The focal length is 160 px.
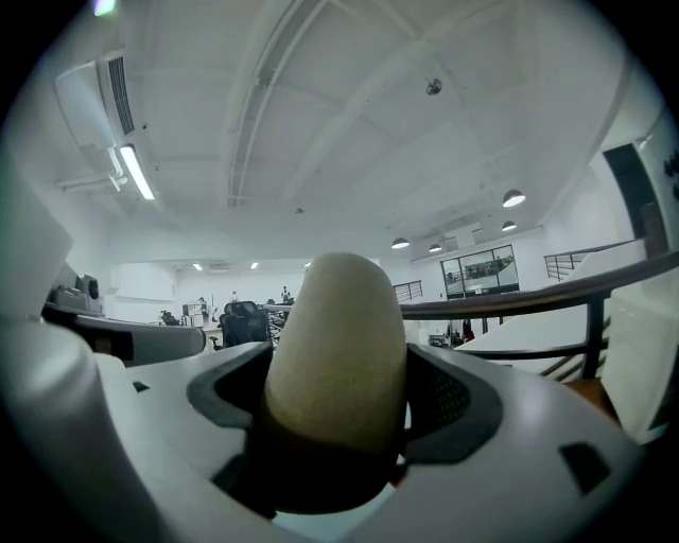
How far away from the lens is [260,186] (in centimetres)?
299.4

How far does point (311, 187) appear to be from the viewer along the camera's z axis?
334.2 centimetres

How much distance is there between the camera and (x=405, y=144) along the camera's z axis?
2.333 m

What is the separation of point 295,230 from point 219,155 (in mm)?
2505

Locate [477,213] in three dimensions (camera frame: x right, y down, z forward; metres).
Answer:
(4.787, -1.957, 4.421)

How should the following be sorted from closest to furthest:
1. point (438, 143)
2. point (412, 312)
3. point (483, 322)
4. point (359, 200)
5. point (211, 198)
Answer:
point (412, 312) < point (438, 143) < point (211, 198) < point (359, 200) < point (483, 322)

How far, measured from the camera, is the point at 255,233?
143.39 inches

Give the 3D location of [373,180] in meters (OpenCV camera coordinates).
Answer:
(0.747, -1.997, 3.295)

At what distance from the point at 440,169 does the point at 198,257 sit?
581.1cm

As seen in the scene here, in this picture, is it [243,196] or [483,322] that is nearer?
[243,196]

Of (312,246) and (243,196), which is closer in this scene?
(243,196)

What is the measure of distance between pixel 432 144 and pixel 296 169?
2607mm

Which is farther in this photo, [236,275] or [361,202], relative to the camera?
[236,275]

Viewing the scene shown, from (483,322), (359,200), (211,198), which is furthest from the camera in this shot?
(483,322)

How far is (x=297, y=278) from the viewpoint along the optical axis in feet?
26.116

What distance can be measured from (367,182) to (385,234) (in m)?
2.636

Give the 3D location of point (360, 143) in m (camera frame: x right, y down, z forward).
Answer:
(0.335, -2.171, 2.336)

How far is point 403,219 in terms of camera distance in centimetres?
498.8

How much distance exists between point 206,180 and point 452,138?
180.01 inches

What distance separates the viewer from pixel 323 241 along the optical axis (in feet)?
14.889

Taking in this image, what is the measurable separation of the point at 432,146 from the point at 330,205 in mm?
2727

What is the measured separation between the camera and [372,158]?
268.0 cm

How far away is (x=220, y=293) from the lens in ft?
20.428
